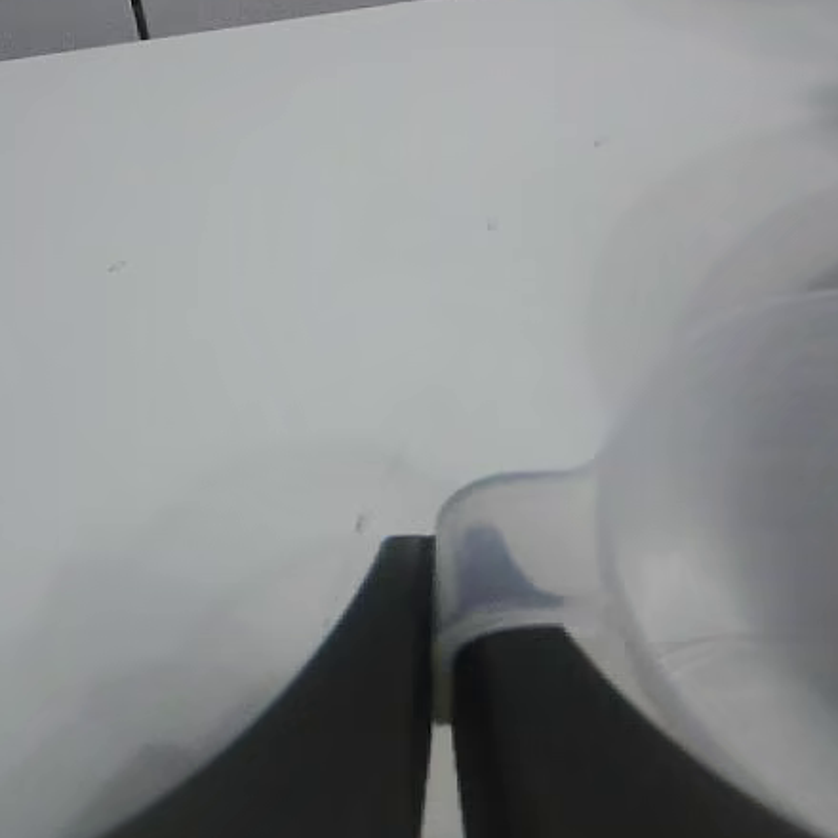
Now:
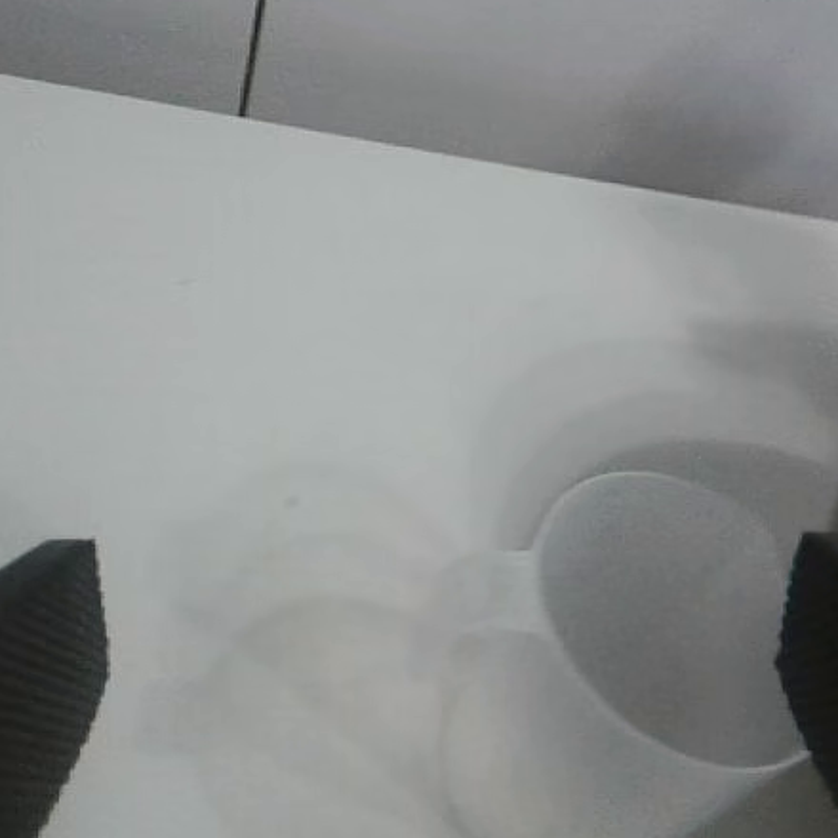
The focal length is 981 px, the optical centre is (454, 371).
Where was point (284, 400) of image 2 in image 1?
[311, 370]
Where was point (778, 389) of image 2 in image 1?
out of view
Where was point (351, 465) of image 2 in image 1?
[431, 429]
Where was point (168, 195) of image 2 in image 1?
[78, 155]
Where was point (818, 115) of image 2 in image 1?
out of view
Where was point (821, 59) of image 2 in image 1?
out of view
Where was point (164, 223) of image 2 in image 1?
[83, 192]
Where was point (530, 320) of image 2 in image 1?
[599, 156]
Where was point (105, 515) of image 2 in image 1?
[104, 622]
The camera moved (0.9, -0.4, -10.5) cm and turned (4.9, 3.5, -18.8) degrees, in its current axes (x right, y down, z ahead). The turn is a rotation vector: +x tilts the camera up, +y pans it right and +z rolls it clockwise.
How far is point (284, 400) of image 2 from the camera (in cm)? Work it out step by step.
Same point in image 1: (311, 370)
Lens distortion: small
Corrected for the turn = (311, 370) rotated by (-4.9, -3.5, 18.8) degrees = (244, 397)
Shift in x = 244 - 284 = -40 px
Pixels from centre = 244 - 454 = -210 px
Depth = (focal length * move right - pixels from centre * move ahead) / shift = (981 * 0.9 - (-210) * (-10.5)) / (-40) = (882.9 - 2205) / (-40) = -1322.1 / (-40) = 33.1 cm
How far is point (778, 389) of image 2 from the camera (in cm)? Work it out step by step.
Same point in image 1: out of view, so can't triangulate
Estimated depth: about 43.0 cm
